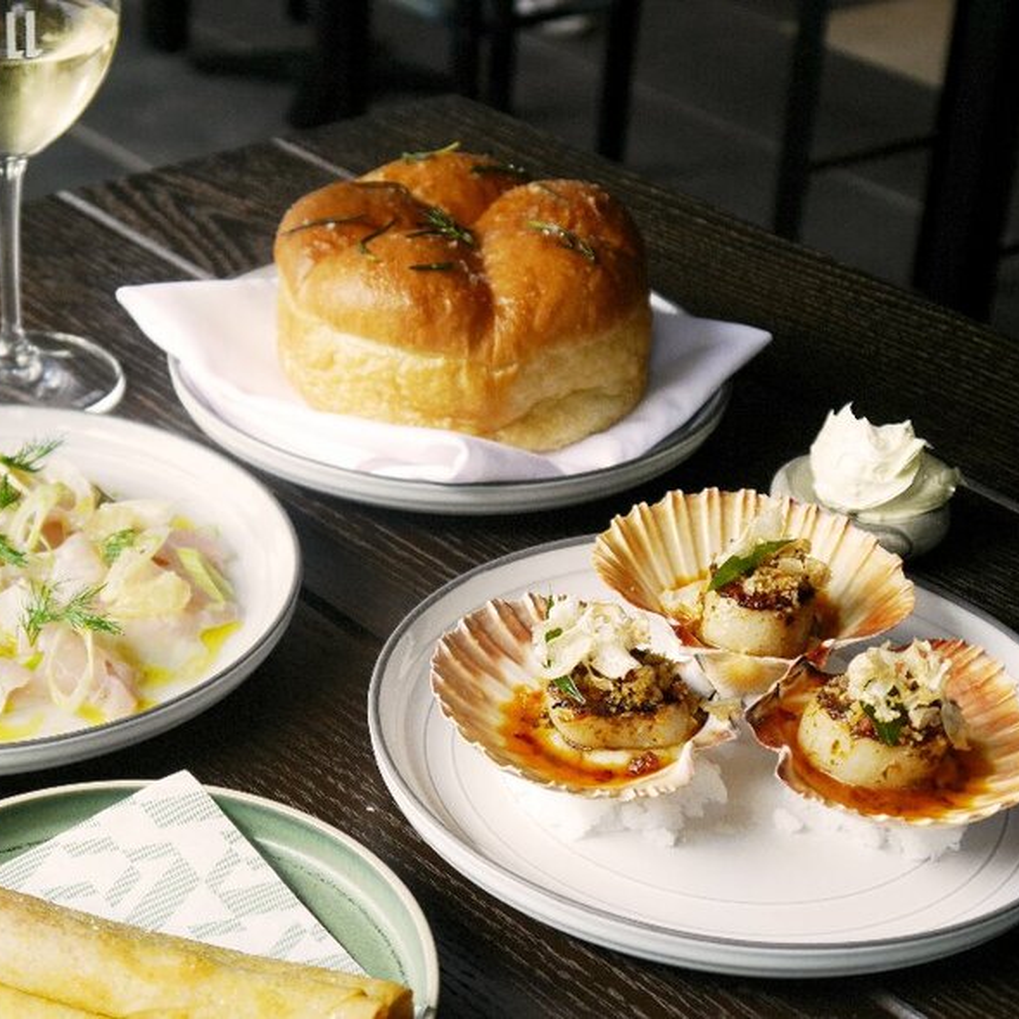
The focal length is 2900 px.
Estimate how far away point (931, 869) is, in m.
0.91
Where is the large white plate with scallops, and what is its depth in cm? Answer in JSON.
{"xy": [738, 845], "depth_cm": 92.3}
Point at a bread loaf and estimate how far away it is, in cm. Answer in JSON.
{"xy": [465, 299], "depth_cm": 111.3}
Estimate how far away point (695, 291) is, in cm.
131.8
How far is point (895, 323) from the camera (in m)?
1.30
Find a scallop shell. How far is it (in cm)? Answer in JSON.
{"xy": [703, 537], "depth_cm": 102.6}
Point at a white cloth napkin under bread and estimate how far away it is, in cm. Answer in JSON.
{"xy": [411, 453], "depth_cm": 111.9}
